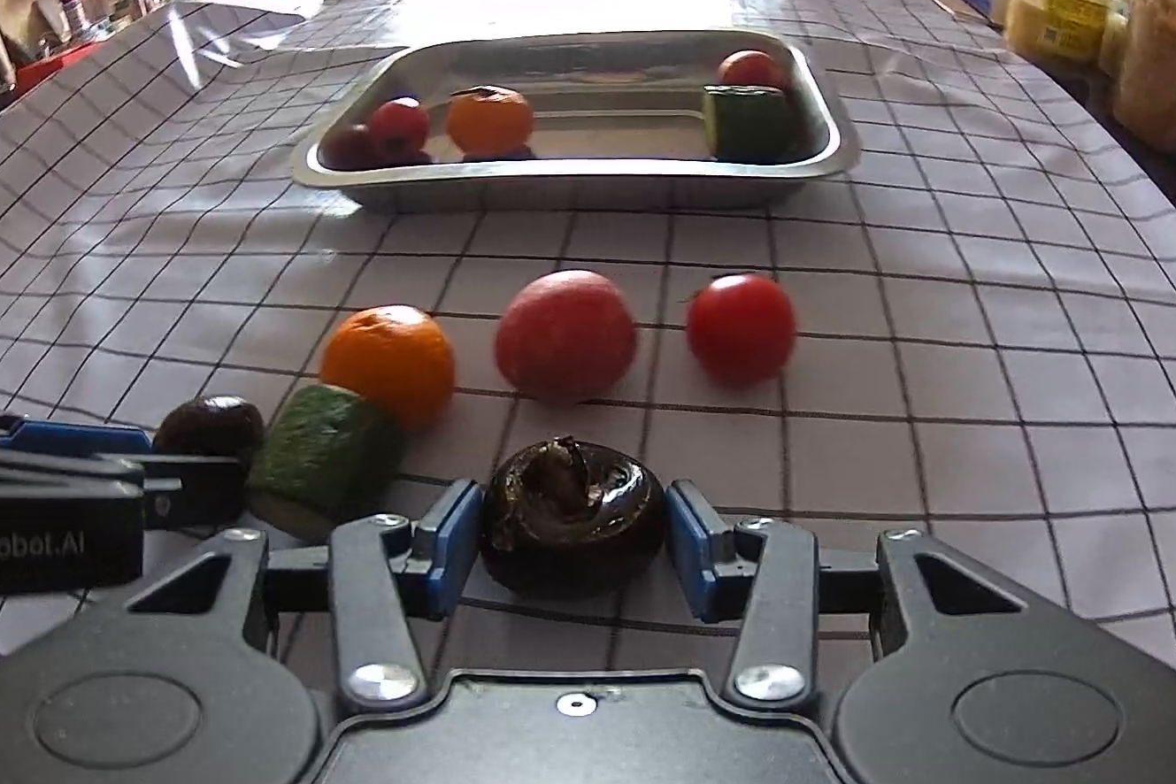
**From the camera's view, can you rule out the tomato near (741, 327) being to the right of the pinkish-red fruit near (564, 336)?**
No.

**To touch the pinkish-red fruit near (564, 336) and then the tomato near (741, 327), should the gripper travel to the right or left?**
Right.

